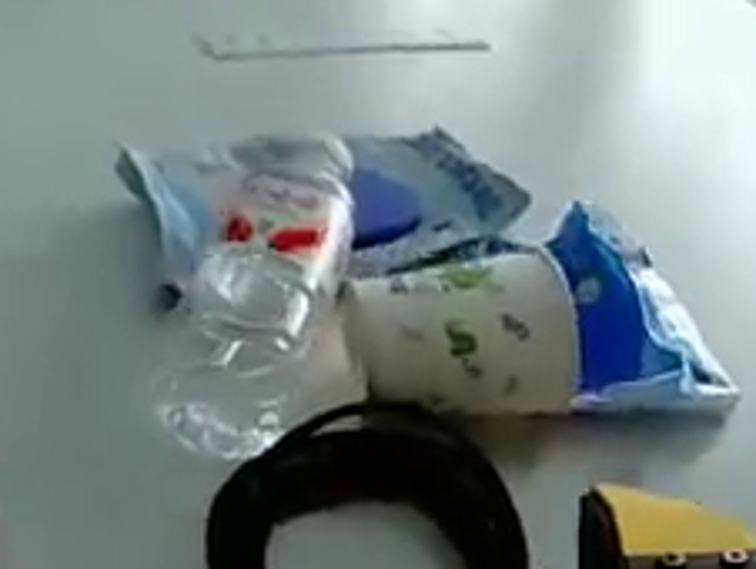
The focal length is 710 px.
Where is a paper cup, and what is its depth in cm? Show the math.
Pixel: (463, 336)
Edges: (461, 262), (461, 413)
Span in the image = 413 - 262 = 151 px
Physical span ≈ 5.8 cm
Depth = focal length * physical span / span in the image = 710 * 5.8 / 151 = 27.3 cm
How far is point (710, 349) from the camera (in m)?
0.324
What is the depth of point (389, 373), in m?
0.252
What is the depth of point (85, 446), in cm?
25.2
